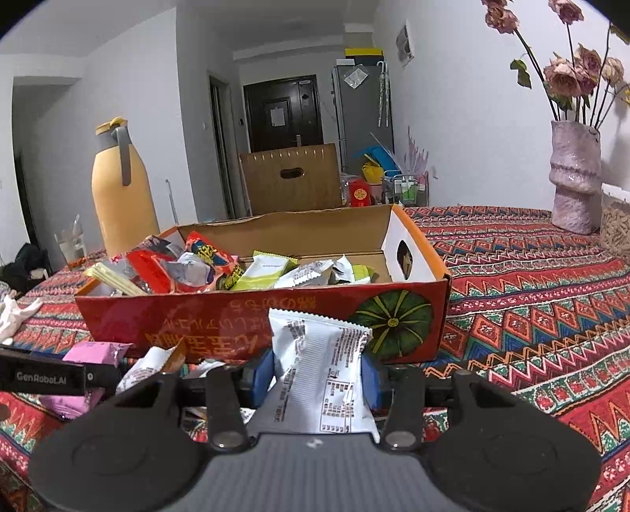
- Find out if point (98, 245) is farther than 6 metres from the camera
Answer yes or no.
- No
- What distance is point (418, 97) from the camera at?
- Approximately 1.67 metres
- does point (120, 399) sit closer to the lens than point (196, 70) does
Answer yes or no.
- Yes
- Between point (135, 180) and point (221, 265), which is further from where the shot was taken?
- Point (135, 180)
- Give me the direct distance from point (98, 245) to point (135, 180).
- Approximately 3.16 metres
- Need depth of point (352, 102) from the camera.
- Approximately 2.50 metres
